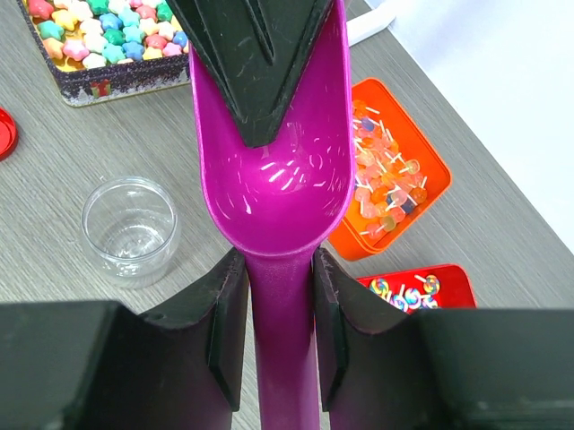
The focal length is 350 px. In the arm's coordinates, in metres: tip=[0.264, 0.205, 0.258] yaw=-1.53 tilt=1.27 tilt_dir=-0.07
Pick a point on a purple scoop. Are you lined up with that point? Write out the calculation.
Purple scoop: at (278, 196)
Where the gripper would land, going straight down: (281, 257)
Error right in the picture ~ -0.003 m
Error up in the picture ~ 0.026 m
Picture right, in the arm's axes = (cos(yaw), sin(yaw)) = (cos(-1.53), sin(-1.53)) = (0.041, -0.999)
Picture up, in the arm's axes = (-sin(yaw), cos(yaw)) = (0.999, 0.041)
Move = error right * picture right + error up * picture up = -0.003 * (0.041, -0.999) + 0.026 * (0.999, 0.041) = (0.026, 0.004) m
Goal = tip + move = (0.264, 0.205) + (0.026, 0.004) = (0.290, 0.209) m
Length of the move = sqrt(0.026**2 + 0.004**2) = 0.026 m
Lined up (within 0.02 m)? 0.026 >= 0.02, so no
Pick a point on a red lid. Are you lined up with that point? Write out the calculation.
Red lid: at (9, 132)
Where the gripper would land, going straight down: (281, 257)
Error right in the picture ~ -0.206 m
Error up in the picture ~ 0.161 m
Picture right, in the arm's axes = (cos(yaw), sin(yaw)) = (cos(-1.53), sin(-1.53)) = (0.041, -0.999)
Picture up, in the arm's axes = (-sin(yaw), cos(yaw)) = (0.999, 0.041)
Move = error right * picture right + error up * picture up = -0.206 * (0.041, -0.999) + 0.161 * (0.999, 0.041) = (0.152, 0.212) m
Goal = tip + move = (0.264, 0.205) + (0.152, 0.212) = (0.416, 0.417) m
Length of the move = sqrt(0.152**2 + 0.212**2) = 0.261 m
Lined up (within 0.02 m)? 0.261 >= 0.02, so no
